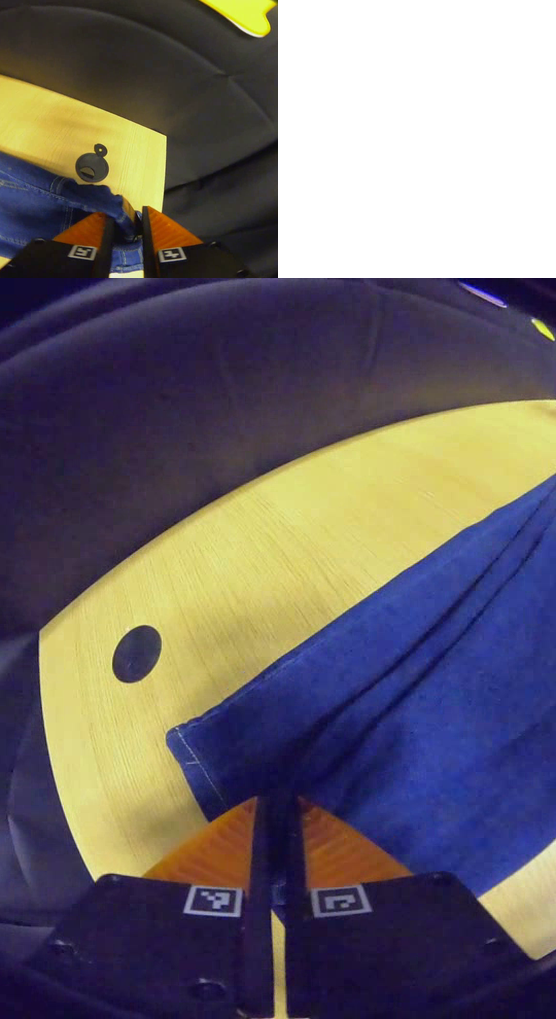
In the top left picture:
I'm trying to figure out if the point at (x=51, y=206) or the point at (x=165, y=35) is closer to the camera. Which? The point at (x=51, y=206).
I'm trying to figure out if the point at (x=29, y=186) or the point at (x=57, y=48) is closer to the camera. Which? The point at (x=29, y=186).
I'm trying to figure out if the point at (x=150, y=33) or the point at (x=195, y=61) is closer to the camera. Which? The point at (x=150, y=33).
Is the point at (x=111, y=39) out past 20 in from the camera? No.
